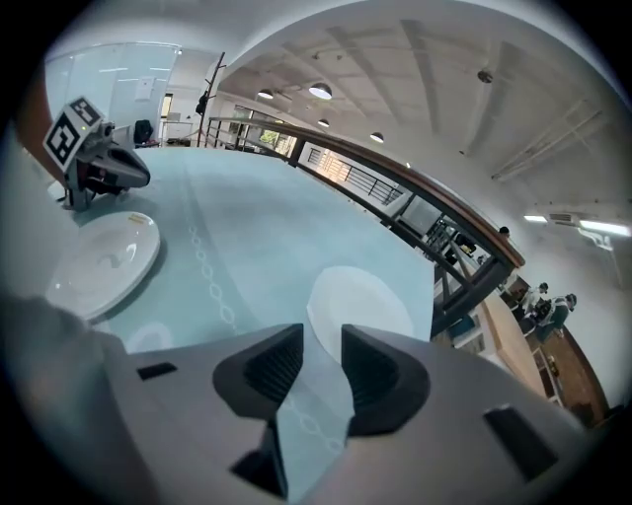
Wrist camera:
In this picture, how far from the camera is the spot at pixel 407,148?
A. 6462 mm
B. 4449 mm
B

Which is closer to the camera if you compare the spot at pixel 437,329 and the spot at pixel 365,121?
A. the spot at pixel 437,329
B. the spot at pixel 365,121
A

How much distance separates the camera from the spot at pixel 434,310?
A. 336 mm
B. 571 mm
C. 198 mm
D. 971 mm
B

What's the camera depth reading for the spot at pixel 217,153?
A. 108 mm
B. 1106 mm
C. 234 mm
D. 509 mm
D

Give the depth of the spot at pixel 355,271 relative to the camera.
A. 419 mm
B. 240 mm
B

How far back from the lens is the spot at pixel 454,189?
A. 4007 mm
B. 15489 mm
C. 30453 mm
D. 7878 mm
A

